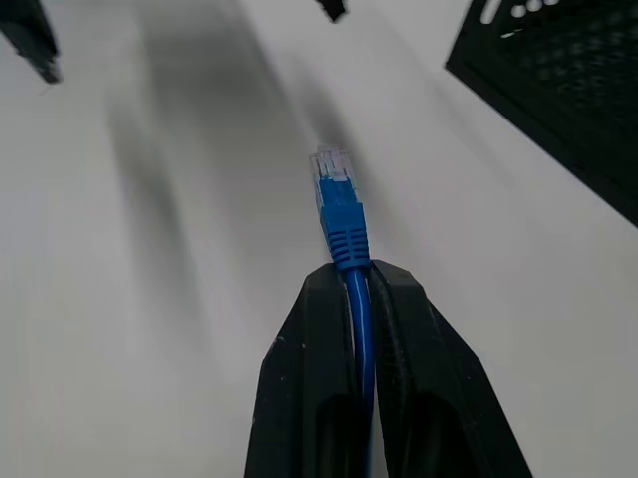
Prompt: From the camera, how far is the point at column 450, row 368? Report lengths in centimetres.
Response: 6.3 cm

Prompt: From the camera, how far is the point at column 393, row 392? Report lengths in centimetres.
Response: 6.4 cm

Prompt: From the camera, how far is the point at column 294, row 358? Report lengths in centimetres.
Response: 6.5 cm

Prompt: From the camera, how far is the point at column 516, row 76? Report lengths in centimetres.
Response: 19.2 cm

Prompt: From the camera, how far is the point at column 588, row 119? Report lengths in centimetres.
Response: 17.6 cm

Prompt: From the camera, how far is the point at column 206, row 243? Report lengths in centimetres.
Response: 15.1 cm

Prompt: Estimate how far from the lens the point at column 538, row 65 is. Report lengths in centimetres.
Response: 18.3 cm

